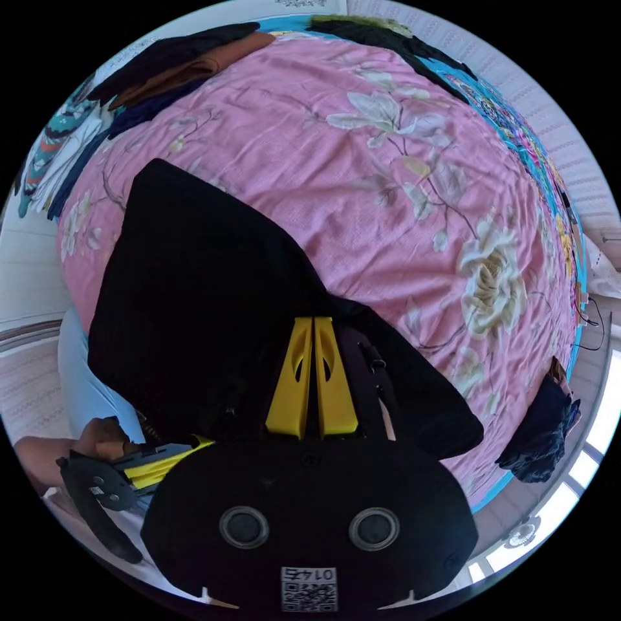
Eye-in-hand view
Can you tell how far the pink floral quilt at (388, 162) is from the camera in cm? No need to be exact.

Looks like 18 cm.

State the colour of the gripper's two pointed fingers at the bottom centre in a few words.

Bright yellow

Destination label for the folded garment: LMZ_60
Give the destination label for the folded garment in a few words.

LMZ_60

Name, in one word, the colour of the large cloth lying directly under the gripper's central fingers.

Black

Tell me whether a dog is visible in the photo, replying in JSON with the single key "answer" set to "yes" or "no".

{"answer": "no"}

